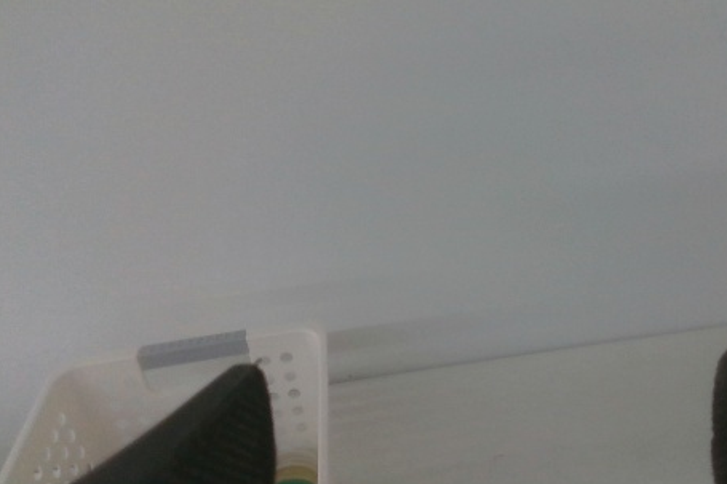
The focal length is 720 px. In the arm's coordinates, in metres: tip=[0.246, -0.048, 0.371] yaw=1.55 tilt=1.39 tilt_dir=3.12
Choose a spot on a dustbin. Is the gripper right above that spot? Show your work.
Dustbin: at (302, 376)
Going straight down, the gripper lands: below the picture
Error right in the picture ≈ -0.132 m
Error up in the picture ≈ 0.307 m
Picture right, in the arm's axes = (cos(yaw), sin(yaw)) = (cos(1.55), sin(1.55)) = (0.021, 1.000)
Picture up, in the arm's axes = (-sin(yaw), cos(yaw)) = (-1.000, 0.021)
Move = error right · picture right + error up · picture up = -0.132 · (0.021, 1.000) + 0.307 · (-1.000, 0.021) = (-0.310, -0.126) m
New position = tip + move = (0.246, -0.048) + (-0.310, -0.126) = (-0.064, -0.174) m
Length of the move = √((-0.310)² + (-0.126)²) = 0.335 m
Lined up (within 0.02 m)? 0.335 ≥ 0.02, so no
